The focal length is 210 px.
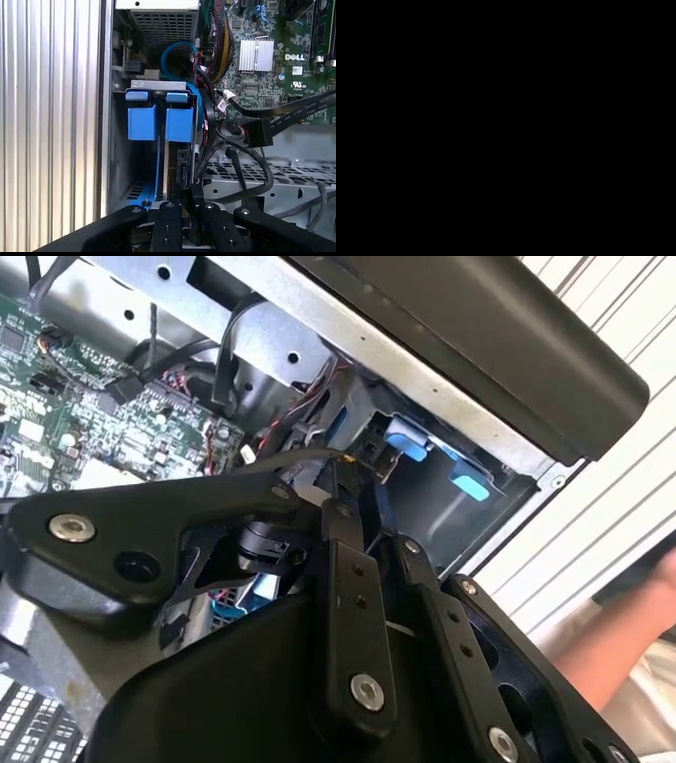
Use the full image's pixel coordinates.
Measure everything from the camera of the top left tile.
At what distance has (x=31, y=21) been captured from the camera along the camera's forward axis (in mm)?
328

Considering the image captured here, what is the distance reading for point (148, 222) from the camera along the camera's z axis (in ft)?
0.343

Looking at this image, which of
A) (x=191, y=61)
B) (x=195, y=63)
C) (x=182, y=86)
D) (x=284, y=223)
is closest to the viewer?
(x=284, y=223)

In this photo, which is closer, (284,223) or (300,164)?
(284,223)

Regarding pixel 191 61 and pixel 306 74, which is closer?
pixel 191 61

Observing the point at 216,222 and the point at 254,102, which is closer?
the point at 216,222

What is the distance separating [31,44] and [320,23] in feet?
1.383

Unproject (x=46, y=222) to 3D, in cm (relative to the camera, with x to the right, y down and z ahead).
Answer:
(-20.6, 15.9, 34.7)

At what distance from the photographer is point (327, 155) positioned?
0.987 feet

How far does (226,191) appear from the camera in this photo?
8.79 inches

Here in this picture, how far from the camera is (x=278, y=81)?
0.286 metres

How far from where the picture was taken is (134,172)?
257mm

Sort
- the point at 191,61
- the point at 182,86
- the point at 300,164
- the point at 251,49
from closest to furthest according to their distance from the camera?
the point at 182,86 → the point at 191,61 → the point at 251,49 → the point at 300,164

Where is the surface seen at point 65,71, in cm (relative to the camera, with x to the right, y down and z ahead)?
(-16.5, -9.0, 32.8)

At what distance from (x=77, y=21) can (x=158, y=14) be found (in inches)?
9.04

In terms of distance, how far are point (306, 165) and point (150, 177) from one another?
229 mm

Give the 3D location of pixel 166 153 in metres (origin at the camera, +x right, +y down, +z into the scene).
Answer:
(-0.001, 0.021, 0.175)

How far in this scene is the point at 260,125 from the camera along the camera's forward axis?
0.104 m

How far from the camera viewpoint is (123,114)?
195 millimetres

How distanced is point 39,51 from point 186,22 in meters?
0.274

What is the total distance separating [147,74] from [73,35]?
0.194m

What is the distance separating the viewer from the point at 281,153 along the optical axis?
0.306 metres

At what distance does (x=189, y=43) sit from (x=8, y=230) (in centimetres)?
42.2
